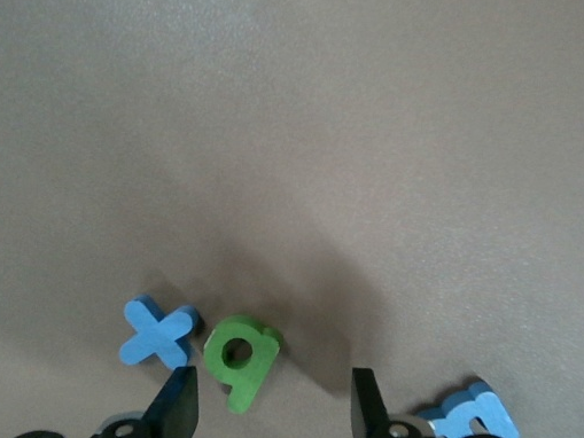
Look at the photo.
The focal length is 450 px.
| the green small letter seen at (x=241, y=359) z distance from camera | 16.0 cm |
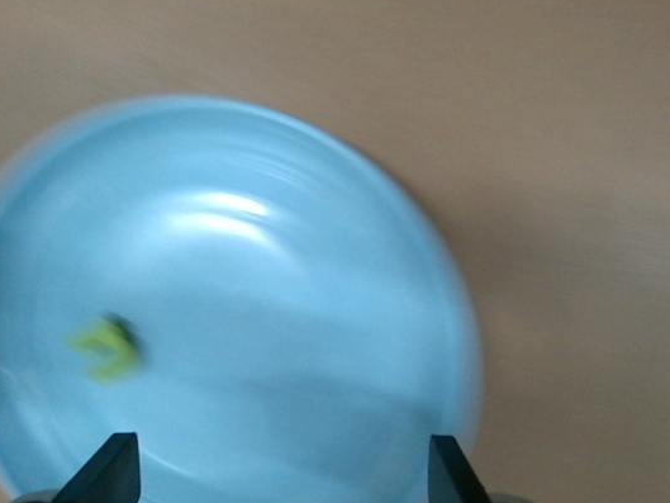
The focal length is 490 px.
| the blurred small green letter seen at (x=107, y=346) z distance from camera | 19.7 cm |
